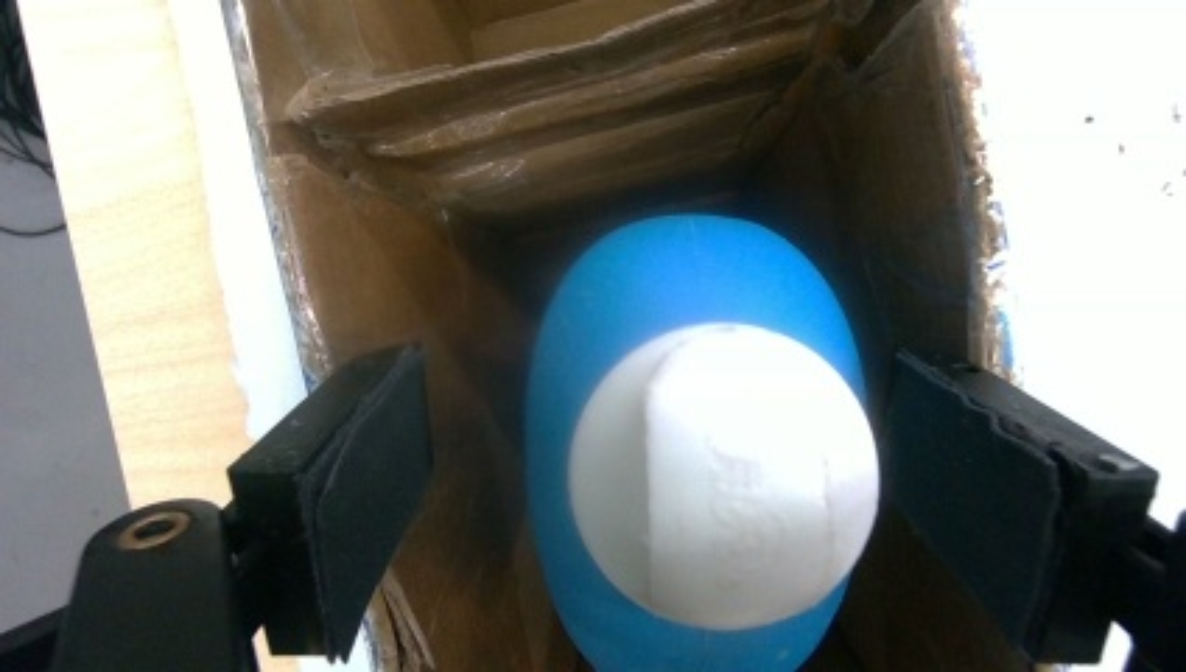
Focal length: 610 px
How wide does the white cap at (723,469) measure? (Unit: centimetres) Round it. 3 centimetres or so.
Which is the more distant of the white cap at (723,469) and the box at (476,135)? Probably the box.
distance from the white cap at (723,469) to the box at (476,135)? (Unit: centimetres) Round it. Best guess: 10 centimetres.
